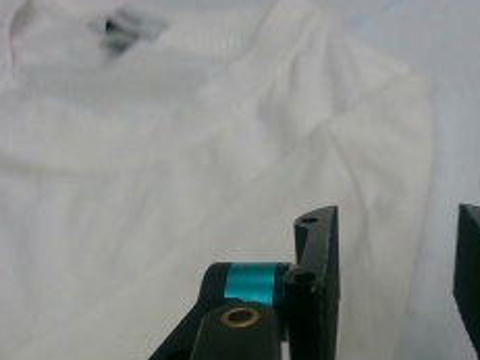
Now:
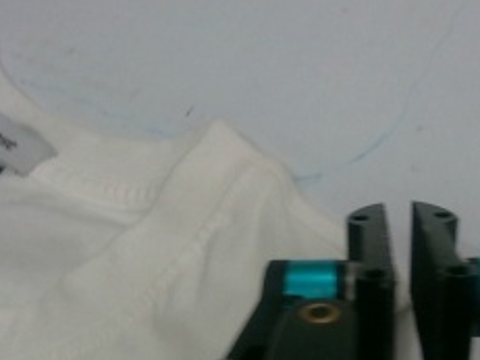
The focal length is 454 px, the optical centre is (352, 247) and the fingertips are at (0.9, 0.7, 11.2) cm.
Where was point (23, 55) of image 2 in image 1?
out of view
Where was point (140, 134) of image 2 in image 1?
[230, 7]
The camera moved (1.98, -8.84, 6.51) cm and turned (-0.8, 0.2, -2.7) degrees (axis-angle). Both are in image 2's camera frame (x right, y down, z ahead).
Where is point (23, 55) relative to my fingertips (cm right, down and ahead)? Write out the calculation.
Match in image 1: out of view, so can't triangulate
Depth ≈ 19.9 cm
Right of the camera ≈ -14.6 cm
Down from the camera ≈ -8.5 cm
From the fingertips = (right, down, depth) - fingertips = (-14.6, -8.5, 19.9) - (0.9, 0.7, 11.2) = (-15.5, -9.2, 8.7) cm
Between the fingers? no
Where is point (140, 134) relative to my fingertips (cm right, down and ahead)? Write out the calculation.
Match in image 1: (230, 7)
Lens distortion: small
Without the rotation = (230, 7) rotated by (0.8, -0.2, 2.7) degrees = (239, -7)
Disparity in y = -7 - 134 = -141 px
Pixels from centre = -7 - 247 = -254 px
Depth = (focal length × move down - pixels from centre × move ahead) / disparity = (454 × (-8.84) - (-254) × 6.51) / (-141) = (-4013.36 - (-1653.54)) / (-141) = -2359.82 / (-141) = 16.7 cm
Right of the camera = (x - centre x) × depth / focal length = (140 - 352) × 16.7 / 454 = -7.8 cm
Down from the camera = (y - centre y) × depth / focal length = (134 - 247) × 16.7 / 454 = -4.2 cm
From the fingertips = (right, down, depth) - fingertips = (-7.8, -4.2, 16.7) - (0.9, 0.7, 11.2) = (-8.7, -4.9, 5.5) cm
Between the fingers? no
